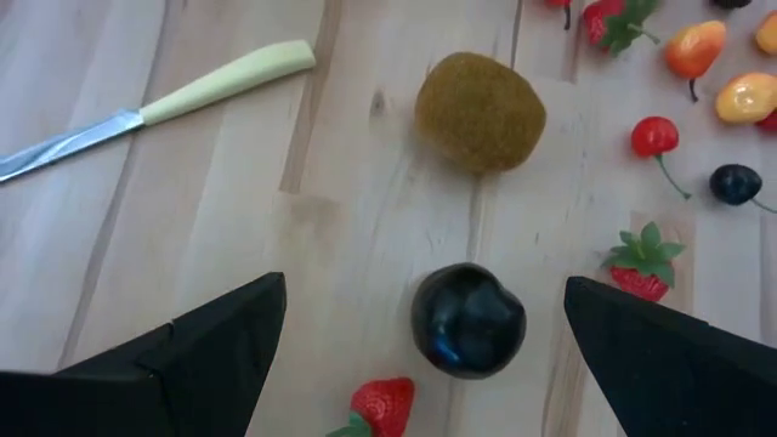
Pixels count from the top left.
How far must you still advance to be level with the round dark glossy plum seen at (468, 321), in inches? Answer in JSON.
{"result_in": 2.3}
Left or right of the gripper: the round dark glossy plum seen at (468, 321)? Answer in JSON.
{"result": "right"}
